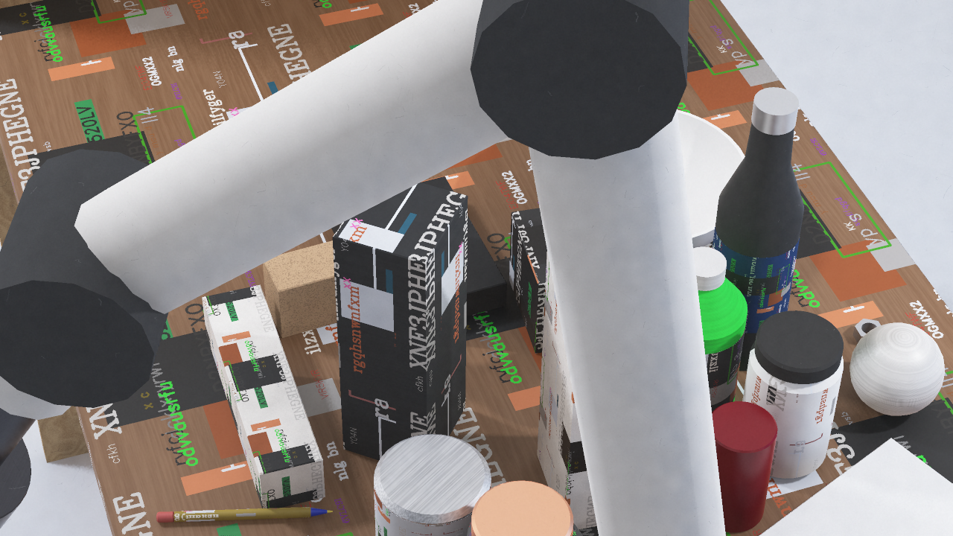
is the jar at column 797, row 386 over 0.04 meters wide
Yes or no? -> yes
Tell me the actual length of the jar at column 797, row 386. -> around 0.12 meters
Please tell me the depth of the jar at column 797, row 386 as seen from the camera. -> around 1.34 meters
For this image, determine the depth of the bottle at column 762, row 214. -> around 1.38 meters
